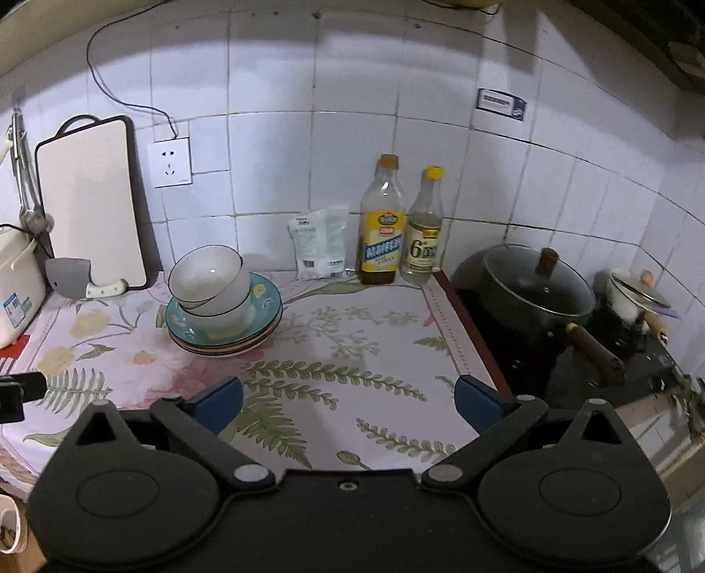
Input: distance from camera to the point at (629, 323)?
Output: around 58.7 cm
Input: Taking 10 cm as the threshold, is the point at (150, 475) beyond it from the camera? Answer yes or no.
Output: no
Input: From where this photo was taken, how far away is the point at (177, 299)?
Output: around 42.3 cm
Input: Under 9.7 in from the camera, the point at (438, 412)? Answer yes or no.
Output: no
